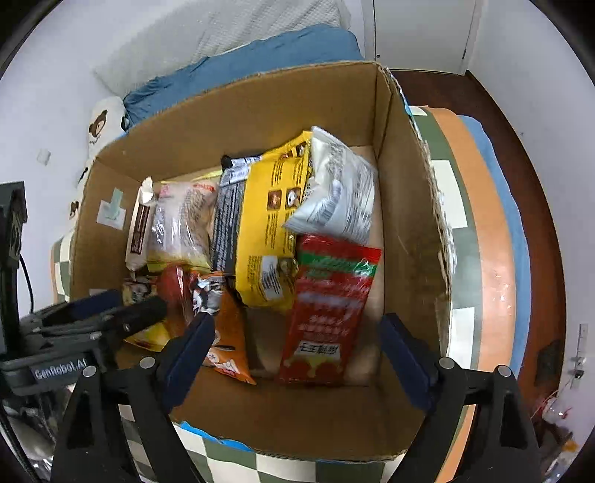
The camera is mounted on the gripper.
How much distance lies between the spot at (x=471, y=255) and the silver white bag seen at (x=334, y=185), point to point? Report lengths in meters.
~0.155 m.
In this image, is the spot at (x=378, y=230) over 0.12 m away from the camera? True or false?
True.
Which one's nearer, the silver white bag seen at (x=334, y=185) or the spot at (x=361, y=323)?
The silver white bag seen at (x=334, y=185).
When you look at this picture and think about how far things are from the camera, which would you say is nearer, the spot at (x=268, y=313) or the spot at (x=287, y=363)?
The spot at (x=287, y=363).
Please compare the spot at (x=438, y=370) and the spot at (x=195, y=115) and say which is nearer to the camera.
The spot at (x=438, y=370).
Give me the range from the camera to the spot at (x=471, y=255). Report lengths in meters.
~0.180 m.
